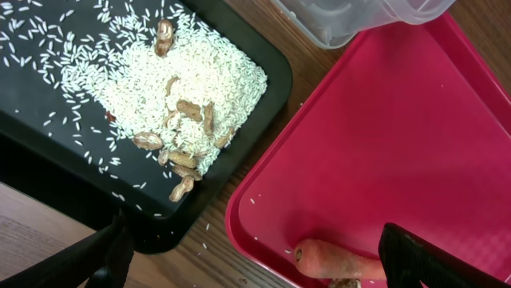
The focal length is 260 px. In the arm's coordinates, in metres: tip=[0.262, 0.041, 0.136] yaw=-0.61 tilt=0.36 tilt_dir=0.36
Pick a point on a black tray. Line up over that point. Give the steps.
Black tray: at (48, 152)
Spot straight below the gripper: (222, 158)
Offset right in the image: about -0.139 m
Offset up in the image: about 0.008 m
Image right, in the arm's axes = (cos(yaw), sin(yaw)) = (cos(-0.61), sin(-0.61)) = (0.820, -0.573)
Image up, in the arm's axes = (-sin(yaw), cos(yaw)) = (0.573, 0.820)
Move = offset right * image right + offset up * image up = -0.139 * (0.820, -0.573) + 0.008 * (0.573, 0.820) = (-0.109, 0.086) m
Target = tip + move = (0.262, 0.041) + (-0.109, 0.086) = (0.153, 0.127) m
Length of the move = sqrt((-0.109)^2 + 0.086^2) = 0.139 m
Lined up to begin with (within 0.02 m)? 0.139 >= 0.02, so no
